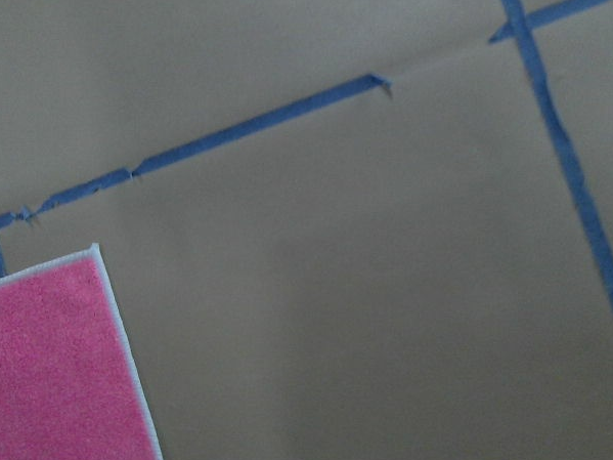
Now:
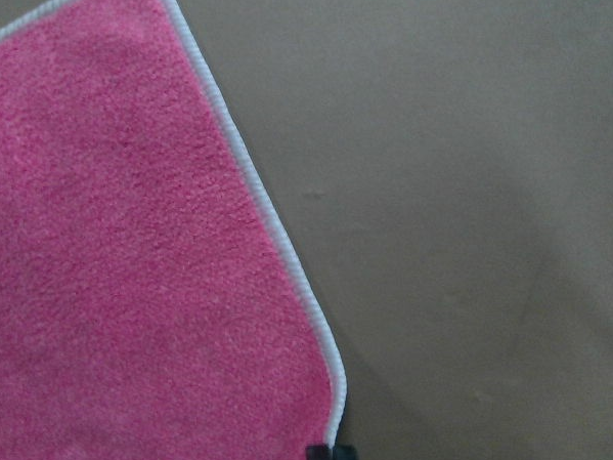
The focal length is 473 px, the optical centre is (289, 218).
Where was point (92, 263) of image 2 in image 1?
[53, 418]
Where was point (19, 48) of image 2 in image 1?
[22, 289]
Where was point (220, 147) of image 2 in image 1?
[124, 370]
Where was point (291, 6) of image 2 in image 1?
[168, 300]
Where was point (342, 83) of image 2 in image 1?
[190, 349]
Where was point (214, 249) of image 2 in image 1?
[115, 425]
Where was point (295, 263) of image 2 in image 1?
[155, 441]
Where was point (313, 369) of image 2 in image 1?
out of view
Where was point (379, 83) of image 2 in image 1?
[208, 354]
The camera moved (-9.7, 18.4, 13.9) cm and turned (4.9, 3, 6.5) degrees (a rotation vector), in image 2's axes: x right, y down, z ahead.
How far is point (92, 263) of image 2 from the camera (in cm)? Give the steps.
Same point in image 1: (53, 418)
Lens distortion: small
Corrected for the turn = (53, 418) rotated by (-4.9, -3, -6.5) degrees = (38, 503)
Shift in y = 503 − 263 = 240 px
Pixels from centre = 503 − 218 = 285 px
Depth = (focal length × move down − pixels from centre × move ahead) / shift = (473 × 18.4 − 285 × 13.9) / 240 = (8703.2 − 3961.5) / 240 = 4741.7 / 240 = 19.8 cm
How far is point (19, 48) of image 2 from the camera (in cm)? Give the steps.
Same point in image 1: (22, 289)
Lens distortion: small
Corrected for the turn = (22, 289) rotated by (-4.9, -3, -6.5) degrees = (-5, 367)
Shift in y = 367 − 48 = 319 px
Pixels from centre = 367 − 218 = 149 px
Depth = (focal length × move down − pixels from centre × move ahead) / shift = (473 × 18.4 − 149 × 13.9) / 319 = (8703.2 − 2071.1) / 319 = 6632.1 / 319 = 20.8 cm
